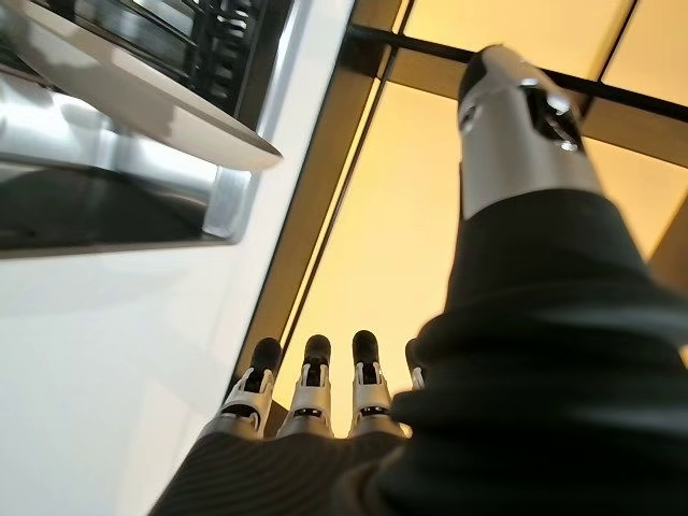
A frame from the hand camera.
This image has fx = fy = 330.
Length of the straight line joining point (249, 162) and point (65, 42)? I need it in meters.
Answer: 0.109
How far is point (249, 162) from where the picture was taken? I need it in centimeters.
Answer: 23.4
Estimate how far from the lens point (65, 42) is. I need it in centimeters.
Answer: 15.0
